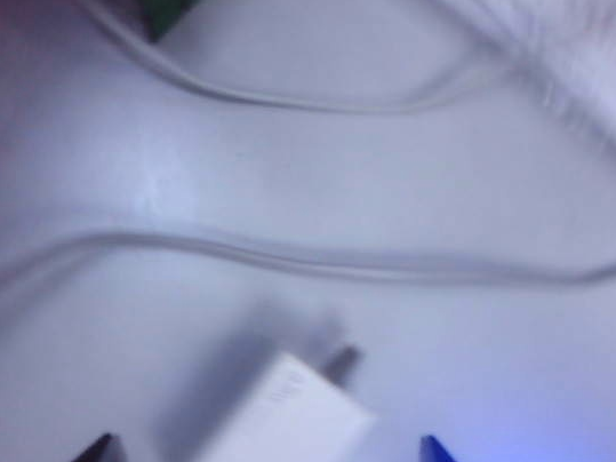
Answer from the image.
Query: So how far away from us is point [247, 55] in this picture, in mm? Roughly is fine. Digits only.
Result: 216
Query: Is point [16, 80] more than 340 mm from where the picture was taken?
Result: no
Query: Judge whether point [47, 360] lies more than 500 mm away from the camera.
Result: no
